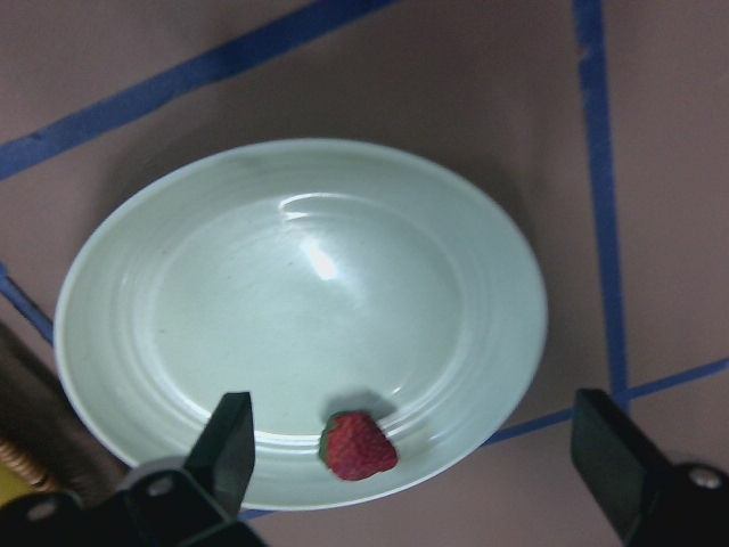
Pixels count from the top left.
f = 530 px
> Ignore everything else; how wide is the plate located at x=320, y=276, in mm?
~194 mm
